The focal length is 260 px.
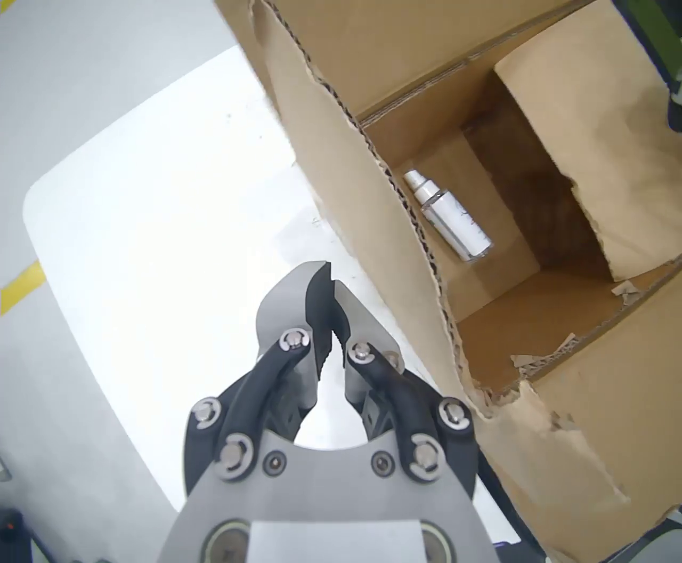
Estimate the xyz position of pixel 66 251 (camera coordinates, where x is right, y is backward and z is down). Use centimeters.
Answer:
(-40.6, -36.4, -5.1)

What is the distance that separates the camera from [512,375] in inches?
7.71

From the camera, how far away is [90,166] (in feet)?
1.175

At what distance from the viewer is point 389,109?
192mm

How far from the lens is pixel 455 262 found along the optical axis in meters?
0.338

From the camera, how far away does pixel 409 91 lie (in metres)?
0.189

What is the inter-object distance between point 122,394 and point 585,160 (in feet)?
2.044

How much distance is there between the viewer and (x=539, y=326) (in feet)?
0.758

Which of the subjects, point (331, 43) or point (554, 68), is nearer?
point (331, 43)

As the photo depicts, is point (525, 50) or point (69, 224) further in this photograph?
point (69, 224)

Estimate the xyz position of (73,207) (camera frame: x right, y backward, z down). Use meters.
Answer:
(-0.393, -0.361, -0.118)

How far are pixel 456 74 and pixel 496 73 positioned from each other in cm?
5.4

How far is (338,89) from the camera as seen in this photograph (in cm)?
16.4

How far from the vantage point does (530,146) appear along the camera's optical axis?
300 mm

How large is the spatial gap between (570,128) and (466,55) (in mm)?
110

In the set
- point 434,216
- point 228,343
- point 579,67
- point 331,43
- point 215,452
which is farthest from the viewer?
point 228,343

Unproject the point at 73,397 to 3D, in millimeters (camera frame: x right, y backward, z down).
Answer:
(-447, -406, 195)

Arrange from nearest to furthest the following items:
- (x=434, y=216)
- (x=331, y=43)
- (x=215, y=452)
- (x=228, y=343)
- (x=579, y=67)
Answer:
(x=215, y=452)
(x=331, y=43)
(x=579, y=67)
(x=434, y=216)
(x=228, y=343)

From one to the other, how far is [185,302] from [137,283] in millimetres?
79

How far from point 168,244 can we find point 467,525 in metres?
0.422

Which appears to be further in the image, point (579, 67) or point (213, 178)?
point (213, 178)

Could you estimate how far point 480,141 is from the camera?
13.02 inches

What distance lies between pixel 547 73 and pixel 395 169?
6.84 inches
